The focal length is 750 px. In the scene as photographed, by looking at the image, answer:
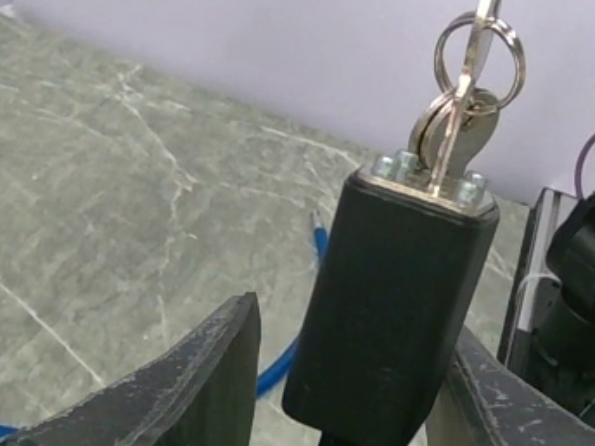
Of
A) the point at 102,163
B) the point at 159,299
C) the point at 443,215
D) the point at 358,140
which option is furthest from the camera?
the point at 358,140

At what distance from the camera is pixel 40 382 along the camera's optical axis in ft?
1.67

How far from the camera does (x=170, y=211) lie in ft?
2.25

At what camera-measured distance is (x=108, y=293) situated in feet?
1.93

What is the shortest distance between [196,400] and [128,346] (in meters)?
0.47

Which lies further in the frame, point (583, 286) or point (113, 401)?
point (583, 286)

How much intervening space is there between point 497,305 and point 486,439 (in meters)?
0.61

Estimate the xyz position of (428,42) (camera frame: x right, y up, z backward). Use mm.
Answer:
(146, 199, -815)

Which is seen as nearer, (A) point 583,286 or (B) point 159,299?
(A) point 583,286

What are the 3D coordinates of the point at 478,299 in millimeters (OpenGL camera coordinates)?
(165, -70, -666)

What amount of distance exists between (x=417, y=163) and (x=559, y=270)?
0.49 m

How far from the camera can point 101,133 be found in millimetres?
770

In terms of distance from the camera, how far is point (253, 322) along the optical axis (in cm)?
14.1

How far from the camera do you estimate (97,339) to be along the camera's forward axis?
54.9cm

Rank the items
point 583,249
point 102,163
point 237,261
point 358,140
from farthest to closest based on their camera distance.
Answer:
point 358,140, point 102,163, point 237,261, point 583,249

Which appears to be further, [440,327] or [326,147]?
[326,147]

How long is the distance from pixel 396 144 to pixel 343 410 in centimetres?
81.6

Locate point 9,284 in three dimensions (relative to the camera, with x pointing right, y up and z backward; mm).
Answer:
(-211, -46, -577)

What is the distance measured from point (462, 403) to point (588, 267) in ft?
1.54

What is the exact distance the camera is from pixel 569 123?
31.46 inches

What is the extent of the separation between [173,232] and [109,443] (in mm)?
590

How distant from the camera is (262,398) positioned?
1.736 ft

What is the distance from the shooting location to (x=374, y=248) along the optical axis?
0.284 ft
